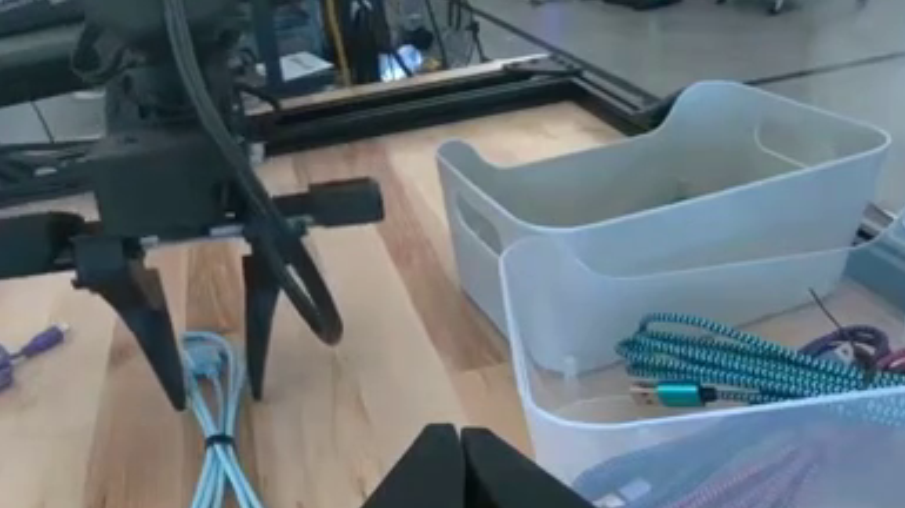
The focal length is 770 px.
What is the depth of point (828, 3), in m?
3.885
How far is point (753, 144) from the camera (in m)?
0.444
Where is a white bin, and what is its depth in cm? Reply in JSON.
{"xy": [753, 201], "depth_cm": 33.8}
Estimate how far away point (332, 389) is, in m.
0.382
